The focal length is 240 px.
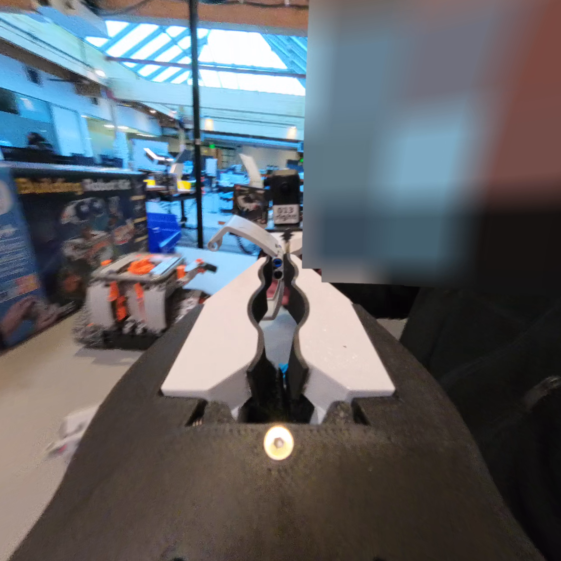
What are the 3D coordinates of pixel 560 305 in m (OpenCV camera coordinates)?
(0.218, 0.020, 0.183)

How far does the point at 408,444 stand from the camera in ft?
0.171

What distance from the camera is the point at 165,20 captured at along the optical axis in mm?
3265

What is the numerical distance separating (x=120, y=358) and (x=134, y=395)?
318mm

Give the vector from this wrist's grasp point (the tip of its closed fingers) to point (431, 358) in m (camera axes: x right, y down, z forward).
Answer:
(0.179, 0.107, 0.127)

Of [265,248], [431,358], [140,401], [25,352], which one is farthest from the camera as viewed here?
[25,352]

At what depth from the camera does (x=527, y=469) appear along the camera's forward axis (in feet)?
0.520

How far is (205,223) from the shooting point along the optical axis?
4.581 metres

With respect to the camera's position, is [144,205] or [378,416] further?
[144,205]

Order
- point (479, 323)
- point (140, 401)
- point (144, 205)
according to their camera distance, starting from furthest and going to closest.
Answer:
1. point (144, 205)
2. point (479, 323)
3. point (140, 401)

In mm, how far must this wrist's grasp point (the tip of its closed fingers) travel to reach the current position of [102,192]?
427

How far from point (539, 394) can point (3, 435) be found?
44.6 centimetres

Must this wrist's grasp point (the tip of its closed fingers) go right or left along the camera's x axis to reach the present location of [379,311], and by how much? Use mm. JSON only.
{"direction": "right", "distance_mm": 194}

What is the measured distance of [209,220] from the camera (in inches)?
188.98

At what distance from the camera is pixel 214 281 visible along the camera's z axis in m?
0.565

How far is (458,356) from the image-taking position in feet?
0.805

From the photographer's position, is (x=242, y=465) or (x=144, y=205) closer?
(x=242, y=465)

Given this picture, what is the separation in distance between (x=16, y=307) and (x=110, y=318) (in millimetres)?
134

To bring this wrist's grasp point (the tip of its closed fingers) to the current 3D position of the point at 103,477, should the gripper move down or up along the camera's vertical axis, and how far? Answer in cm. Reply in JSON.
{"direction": "down", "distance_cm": 5.5}

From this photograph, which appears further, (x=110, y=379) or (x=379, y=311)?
(x=379, y=311)

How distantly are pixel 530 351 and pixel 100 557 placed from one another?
10.64 inches

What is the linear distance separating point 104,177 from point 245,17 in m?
4.339

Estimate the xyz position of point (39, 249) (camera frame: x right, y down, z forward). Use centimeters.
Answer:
(-33.2, -4.3, 32.3)

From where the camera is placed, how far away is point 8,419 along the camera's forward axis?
23.0cm

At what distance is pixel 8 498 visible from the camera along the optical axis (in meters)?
0.178

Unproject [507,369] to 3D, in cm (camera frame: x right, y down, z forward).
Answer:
(18.8, 7.4, 19.5)

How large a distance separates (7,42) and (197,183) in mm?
6605
